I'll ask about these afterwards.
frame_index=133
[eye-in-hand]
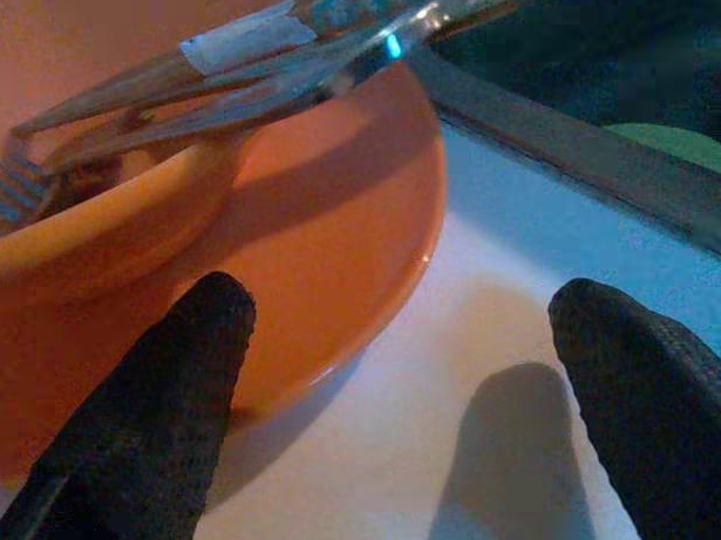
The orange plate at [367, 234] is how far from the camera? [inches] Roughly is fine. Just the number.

5

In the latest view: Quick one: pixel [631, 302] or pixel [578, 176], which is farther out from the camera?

pixel [578, 176]

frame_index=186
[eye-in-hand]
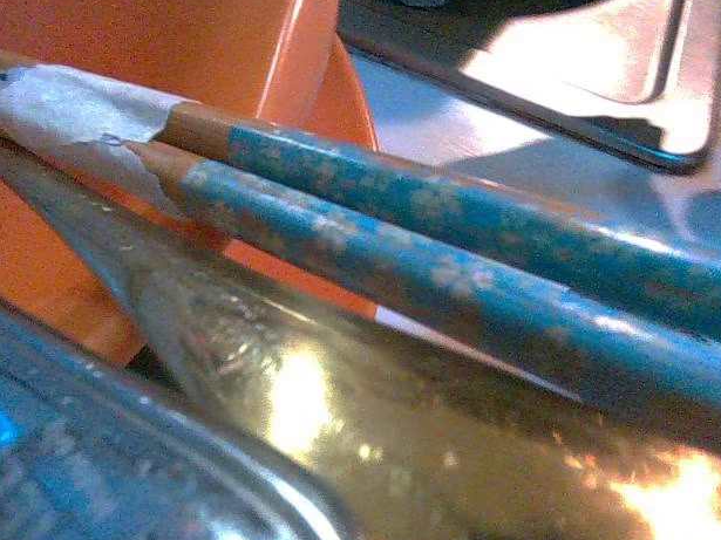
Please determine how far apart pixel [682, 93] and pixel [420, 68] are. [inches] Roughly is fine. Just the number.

4

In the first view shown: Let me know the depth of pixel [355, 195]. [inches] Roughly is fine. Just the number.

5

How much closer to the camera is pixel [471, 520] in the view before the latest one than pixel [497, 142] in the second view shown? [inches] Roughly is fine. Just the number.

3

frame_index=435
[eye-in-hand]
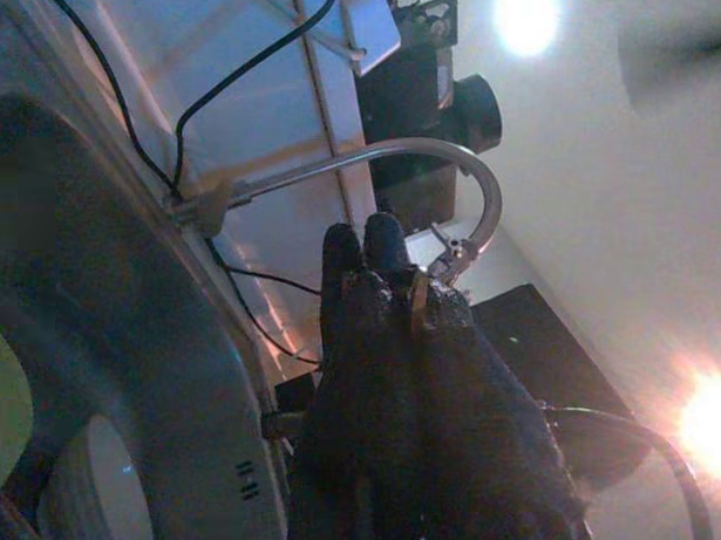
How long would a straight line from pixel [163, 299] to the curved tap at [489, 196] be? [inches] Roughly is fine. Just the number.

14

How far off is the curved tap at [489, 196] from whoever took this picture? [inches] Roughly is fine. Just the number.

18

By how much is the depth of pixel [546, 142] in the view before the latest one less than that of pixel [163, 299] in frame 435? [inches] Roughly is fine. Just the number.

14

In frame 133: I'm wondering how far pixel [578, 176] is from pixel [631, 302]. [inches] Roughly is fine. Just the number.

3

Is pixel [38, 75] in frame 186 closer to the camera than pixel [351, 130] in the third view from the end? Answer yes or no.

Yes.

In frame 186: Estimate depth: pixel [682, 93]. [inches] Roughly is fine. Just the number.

8

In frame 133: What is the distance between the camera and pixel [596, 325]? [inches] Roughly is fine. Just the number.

3

